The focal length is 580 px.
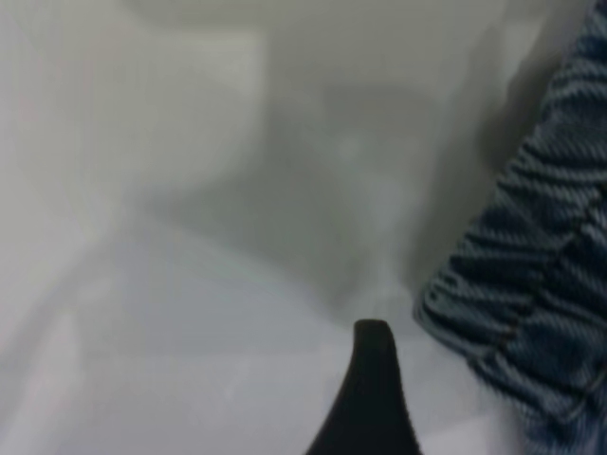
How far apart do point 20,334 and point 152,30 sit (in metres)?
0.074

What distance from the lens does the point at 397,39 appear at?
12.2cm

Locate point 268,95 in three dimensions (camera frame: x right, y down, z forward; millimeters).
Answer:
(-9, -30, 123)

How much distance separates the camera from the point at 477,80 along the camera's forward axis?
0.419 ft

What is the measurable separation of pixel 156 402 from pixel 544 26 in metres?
0.125

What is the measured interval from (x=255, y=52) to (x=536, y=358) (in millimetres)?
87

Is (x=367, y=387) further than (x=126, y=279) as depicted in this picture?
No

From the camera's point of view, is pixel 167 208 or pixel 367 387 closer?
pixel 367 387

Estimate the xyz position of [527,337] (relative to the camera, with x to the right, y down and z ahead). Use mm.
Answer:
(46, 22, 123)

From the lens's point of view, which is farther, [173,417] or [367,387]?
[173,417]

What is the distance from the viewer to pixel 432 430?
15.9cm

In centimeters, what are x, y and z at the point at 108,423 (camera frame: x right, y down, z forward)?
(-5.0, 4.7, 14.7)

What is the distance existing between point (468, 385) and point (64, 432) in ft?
0.339

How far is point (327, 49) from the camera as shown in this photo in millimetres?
121

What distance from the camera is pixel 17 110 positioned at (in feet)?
0.385

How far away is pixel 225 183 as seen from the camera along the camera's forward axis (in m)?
0.129

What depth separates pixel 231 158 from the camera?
0.127 metres

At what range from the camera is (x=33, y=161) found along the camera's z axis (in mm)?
121

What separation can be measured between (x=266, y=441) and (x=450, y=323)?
0.059 metres

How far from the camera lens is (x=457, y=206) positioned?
0.452 ft
